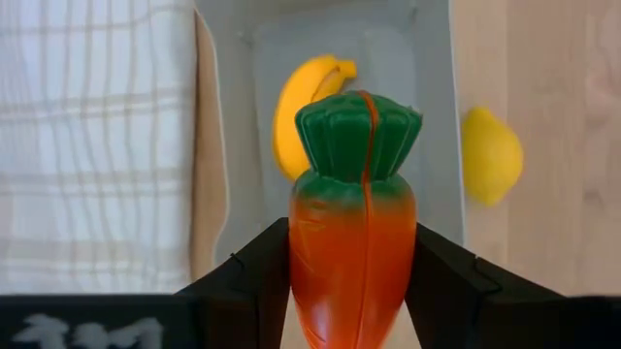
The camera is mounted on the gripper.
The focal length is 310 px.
With y measured downward from the top of the image, whose center has the lower y number, the lemon at (x=492, y=154) or the banana at (x=315, y=81)?
Answer: The banana.
After applying np.flipud to the image, which would appear higher, the lemon at (x=492, y=154) or the banana at (x=315, y=81)?
Answer: The lemon.
Seen by the camera, which item is not farther right, the lemon at (x=492, y=154) or the banana at (x=315, y=81)?
Answer: The banana.
